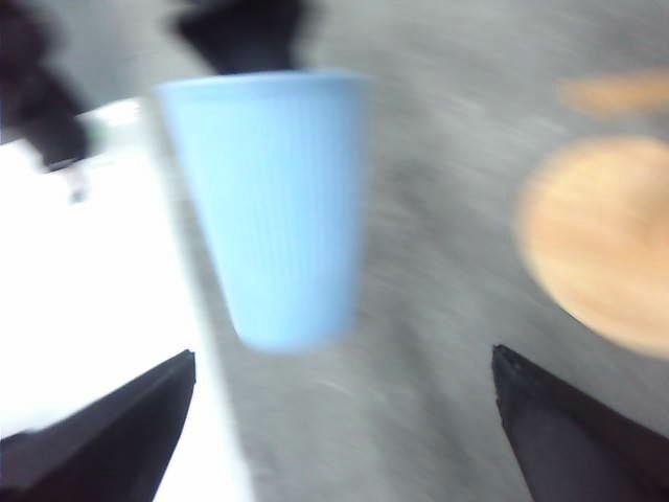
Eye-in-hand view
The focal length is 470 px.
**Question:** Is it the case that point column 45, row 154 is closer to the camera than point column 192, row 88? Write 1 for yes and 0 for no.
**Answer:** 0

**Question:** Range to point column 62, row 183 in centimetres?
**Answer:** 41.9 cm

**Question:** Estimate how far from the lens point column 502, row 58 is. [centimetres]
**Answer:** 41.5 cm

